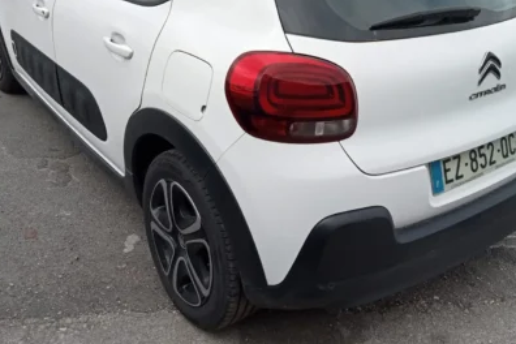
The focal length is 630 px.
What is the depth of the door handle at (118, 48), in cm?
224.9
